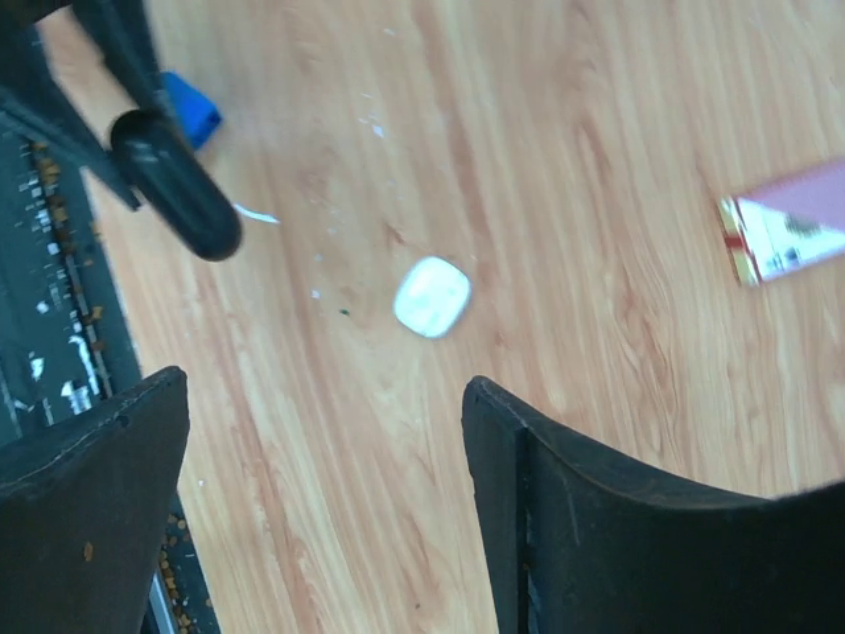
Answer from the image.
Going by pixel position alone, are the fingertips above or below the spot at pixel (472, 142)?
below
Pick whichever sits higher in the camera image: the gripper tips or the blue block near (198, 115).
the blue block near (198, 115)
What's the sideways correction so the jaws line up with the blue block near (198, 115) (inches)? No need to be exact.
left: 4
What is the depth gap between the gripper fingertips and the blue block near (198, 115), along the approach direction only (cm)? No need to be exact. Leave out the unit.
26
